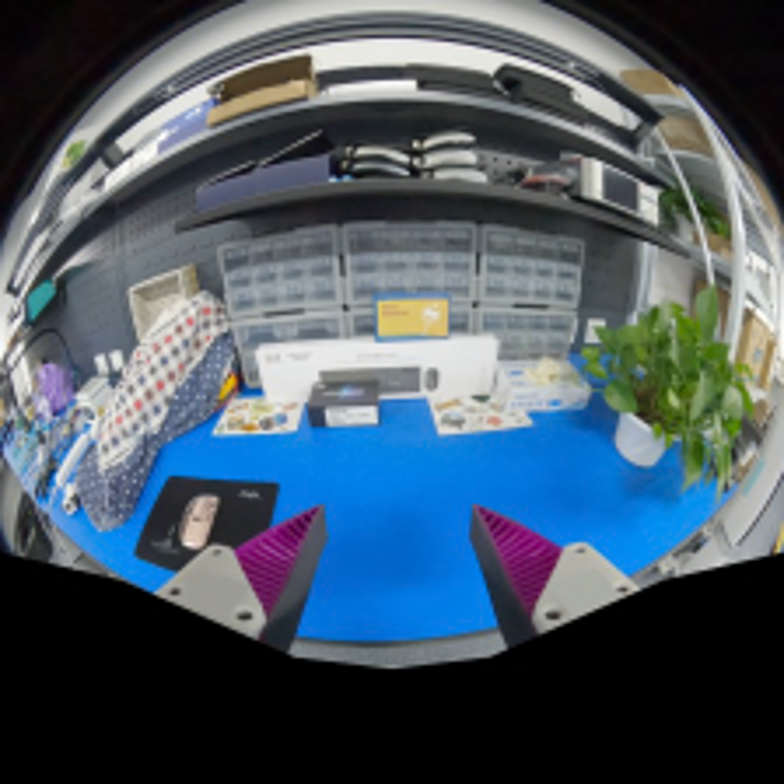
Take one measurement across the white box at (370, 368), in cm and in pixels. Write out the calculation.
Actual span ≈ 53.5 cm
Endpoints: (261, 372), (495, 365)
Span in pixels = sqrt((495 - 261)^2 + (372 - 365)^2) = 234 px
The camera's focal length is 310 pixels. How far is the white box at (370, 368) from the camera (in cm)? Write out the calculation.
Distance from the camera = focal length * actual span / span in pixels = 310 * 53.5 / 234 = 70.9 cm
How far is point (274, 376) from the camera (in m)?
0.665
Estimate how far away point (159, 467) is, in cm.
50.4
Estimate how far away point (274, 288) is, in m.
0.631
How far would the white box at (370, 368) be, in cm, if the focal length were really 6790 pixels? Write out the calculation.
Distance from the camera = focal length * actual span / span in pixels = 6790 * 53.5 / 234 = 1552.4 cm
